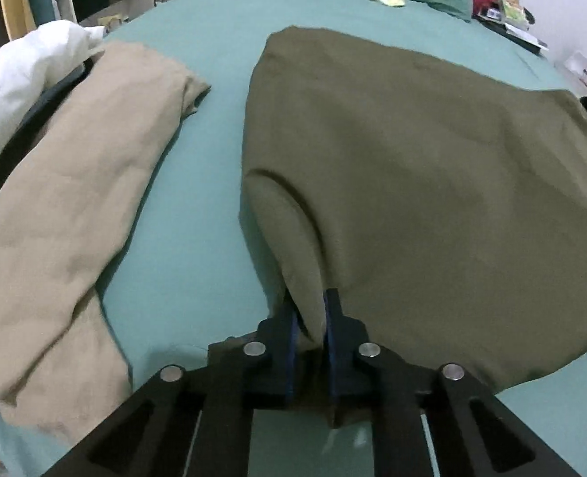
Between the surface at (463, 70) and the surface at (283, 361), the one more in the foreground is the surface at (283, 361).
Between the teal bed sheet at (207, 218) and the large olive-green garment at (424, 182), the one more in the foreground is the large olive-green garment.
Between the surface at (304, 231) and the surface at (315, 304), the one more in the foreground is the surface at (315, 304).
Between the surface at (409, 205) and the surface at (448, 92), the one more in the foreground is the surface at (409, 205).
The distance from the camera to the surface at (390, 102) is 16.8 cm.
The vector from the large olive-green garment at (424, 182) to the teal bed sheet at (207, 218) has a length of 13.2 cm.
